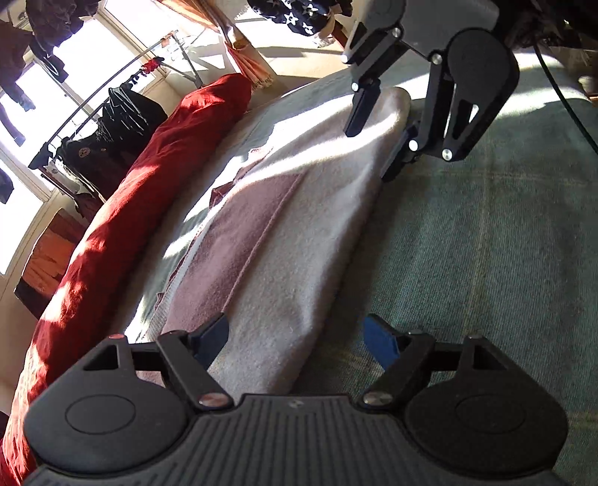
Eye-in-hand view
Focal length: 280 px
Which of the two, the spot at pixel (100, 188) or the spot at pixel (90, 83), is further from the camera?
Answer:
the spot at pixel (90, 83)
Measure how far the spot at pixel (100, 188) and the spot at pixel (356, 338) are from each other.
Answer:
1523 millimeters
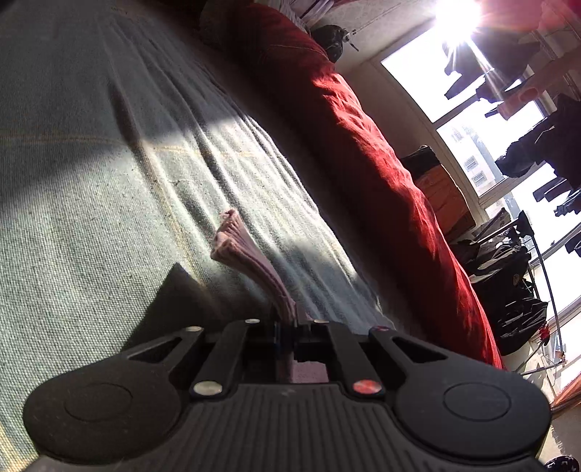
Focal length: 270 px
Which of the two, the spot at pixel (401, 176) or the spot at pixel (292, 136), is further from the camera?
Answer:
the spot at pixel (401, 176)
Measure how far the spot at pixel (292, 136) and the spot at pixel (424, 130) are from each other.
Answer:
1937 millimeters
